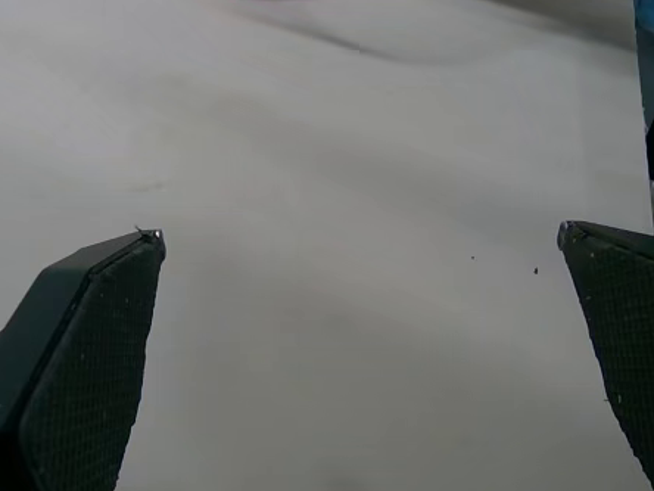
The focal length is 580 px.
Input: Tell me the distance between the camera and the surface at (x=128, y=177). I need it in centimetres.
Output: 24.8 cm
Input: Is the surface at (x=553, y=68) at less than 62 cm from the camera? Write 1 for yes and 0 for no.
Output: 1
Input: depth of the surface at (x=254, y=479)
I need it in centimetres.
Output: 15.7 cm
Input: Estimate how far from the lens the surface at (x=424, y=261) is. I need it in centimetres.
Output: 21.8 cm
Input: How much distance separates the camera from the surface at (x=398, y=49) in centimetres?
Output: 30.9 cm
Input: Which one is farther, camera-wise: the surface at (x=573, y=176) or the surface at (x=586, y=9)?
Output: The surface at (x=586, y=9)
